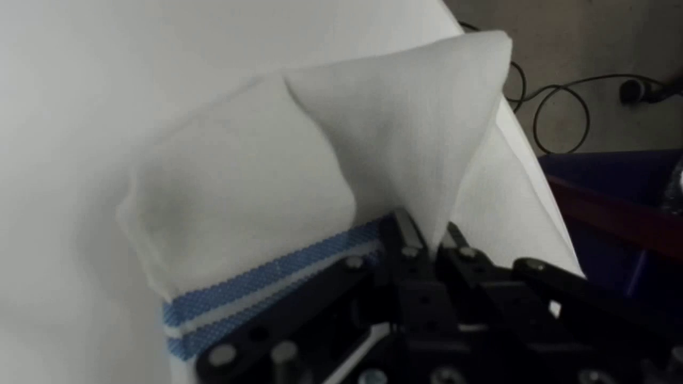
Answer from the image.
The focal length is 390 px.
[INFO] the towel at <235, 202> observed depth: 0.151 metres.
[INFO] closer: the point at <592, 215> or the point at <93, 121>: The point at <93, 121>.
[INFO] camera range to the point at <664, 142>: 1.124 metres.
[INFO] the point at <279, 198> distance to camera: 0.154 metres.
